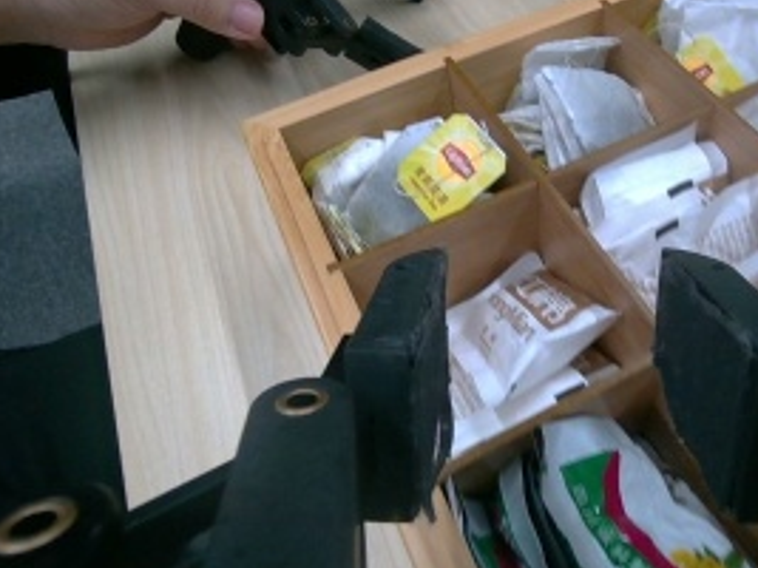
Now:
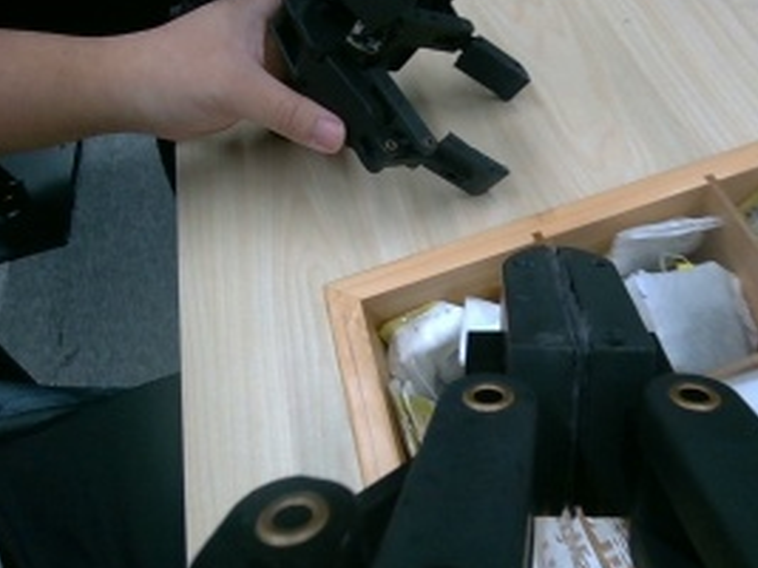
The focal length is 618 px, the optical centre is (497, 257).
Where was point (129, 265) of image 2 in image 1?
[29, 291]
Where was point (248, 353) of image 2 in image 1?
[168, 249]
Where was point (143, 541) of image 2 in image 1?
[70, 465]
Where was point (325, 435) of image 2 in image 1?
[256, 300]
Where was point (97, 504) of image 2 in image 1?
[14, 436]
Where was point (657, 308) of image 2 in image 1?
[565, 93]
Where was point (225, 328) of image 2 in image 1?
[141, 230]
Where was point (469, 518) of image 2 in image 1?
on the gripper
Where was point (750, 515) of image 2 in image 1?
on the gripper
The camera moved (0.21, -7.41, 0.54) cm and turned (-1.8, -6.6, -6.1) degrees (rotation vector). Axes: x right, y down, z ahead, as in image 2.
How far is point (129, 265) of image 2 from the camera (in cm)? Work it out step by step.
Match in image 1: (29, 291)
Lens distortion: small
Without the rotation = (29, 291) rotated by (1.8, 6.6, 6.1) degrees = (132, 227)
Parallax in y = 227 - 265 = -38 px
Pixels from centre = 227 - 257 = -30 px
Depth = (focal length · move down - pixels from centre · move ahead) / parallax = (618 · (-7.41) - (-30) · 0.54) / (-38) = (-4579.38 - (-16.2)) / (-38) = -4563.18 / (-38) = 120.1 cm
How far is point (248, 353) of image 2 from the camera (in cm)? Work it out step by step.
Match in image 1: (168, 249)
Lens distortion: small
Without the rotation = (168, 249) rotated by (1.8, 6.6, 6.1) degrees = (257, 201)
Parallax in y = 201 - 353 = -152 px
Pixels from centre = 201 - 257 = -56 px
Depth = (focal length · move down - pixels from centre · move ahead) / parallax = (618 · (-7.41) - (-56) · 0.54) / (-152) = (-4579.38 - (-30.24)) / (-152) = -4549.14 / (-152) = 29.9 cm
